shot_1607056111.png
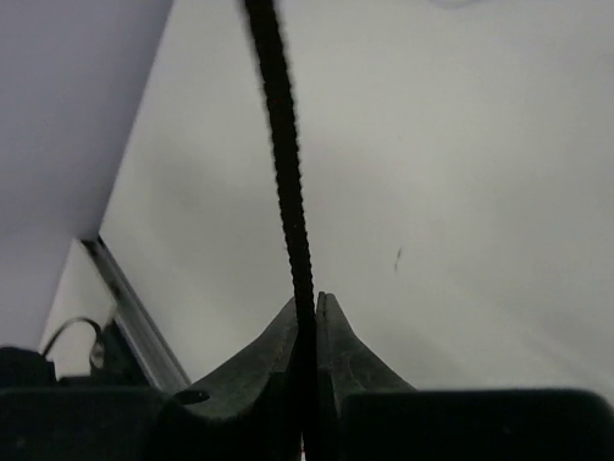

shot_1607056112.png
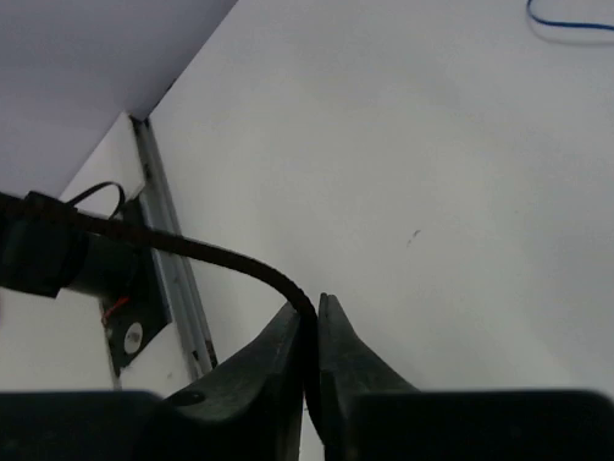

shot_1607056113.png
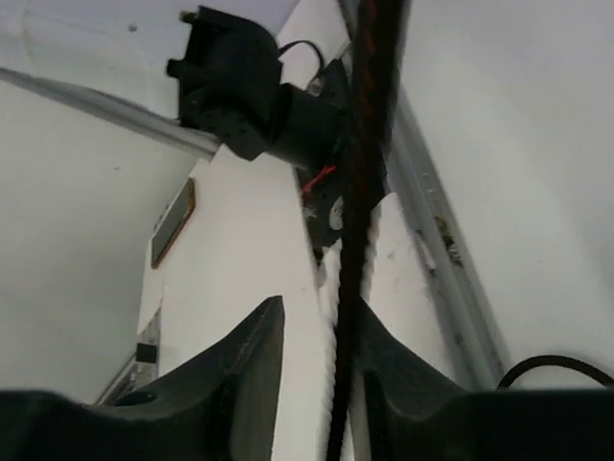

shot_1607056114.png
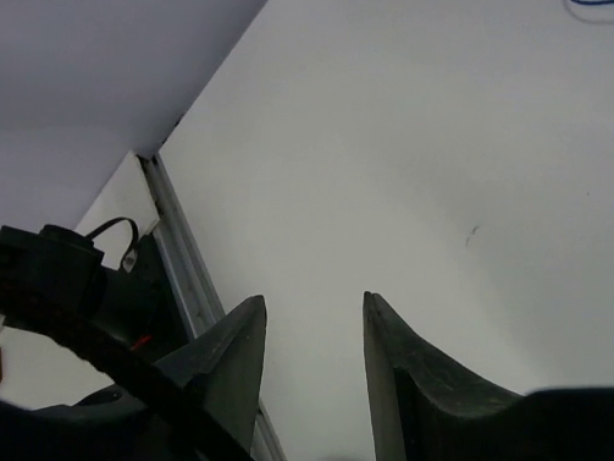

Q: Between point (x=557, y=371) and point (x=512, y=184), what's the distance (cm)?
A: Approximately 10.6cm.
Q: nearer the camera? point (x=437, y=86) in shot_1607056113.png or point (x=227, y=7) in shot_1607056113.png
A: Point (x=437, y=86) in shot_1607056113.png.
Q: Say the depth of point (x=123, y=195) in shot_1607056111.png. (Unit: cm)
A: Approximately 56.9cm.
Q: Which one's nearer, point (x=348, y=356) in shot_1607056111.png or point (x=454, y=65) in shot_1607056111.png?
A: Point (x=348, y=356) in shot_1607056111.png.
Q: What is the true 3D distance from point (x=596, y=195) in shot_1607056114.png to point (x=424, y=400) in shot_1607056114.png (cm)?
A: Approximately 21.3cm.
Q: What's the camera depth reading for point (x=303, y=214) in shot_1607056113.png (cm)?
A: Approximately 45.8cm.
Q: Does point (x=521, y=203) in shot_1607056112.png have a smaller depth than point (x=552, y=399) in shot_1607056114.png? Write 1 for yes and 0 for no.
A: 0
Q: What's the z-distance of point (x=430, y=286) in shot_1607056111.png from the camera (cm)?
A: Approximately 24.0cm.
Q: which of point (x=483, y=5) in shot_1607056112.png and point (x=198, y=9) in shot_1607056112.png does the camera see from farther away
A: Point (x=198, y=9) in shot_1607056112.png.
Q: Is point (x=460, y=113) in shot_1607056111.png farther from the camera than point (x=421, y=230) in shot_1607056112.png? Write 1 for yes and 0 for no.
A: 0
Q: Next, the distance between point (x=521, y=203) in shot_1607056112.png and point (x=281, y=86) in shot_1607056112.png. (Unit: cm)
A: Approximately 27.2cm.
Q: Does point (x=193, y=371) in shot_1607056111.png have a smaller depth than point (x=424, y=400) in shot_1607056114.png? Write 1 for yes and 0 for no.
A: 0
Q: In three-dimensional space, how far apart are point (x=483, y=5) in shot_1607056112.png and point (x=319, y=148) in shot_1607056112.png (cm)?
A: Approximately 15.5cm.
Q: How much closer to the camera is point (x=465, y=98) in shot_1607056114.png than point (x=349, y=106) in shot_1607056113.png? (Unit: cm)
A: 11.1cm.
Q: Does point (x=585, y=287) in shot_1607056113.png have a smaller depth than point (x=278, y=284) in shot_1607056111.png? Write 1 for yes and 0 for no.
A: 1
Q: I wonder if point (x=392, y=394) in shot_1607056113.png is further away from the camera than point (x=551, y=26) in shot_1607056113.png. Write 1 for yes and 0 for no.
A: 0
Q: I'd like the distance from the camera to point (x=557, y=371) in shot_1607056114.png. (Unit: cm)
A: Approximately 21.7cm.
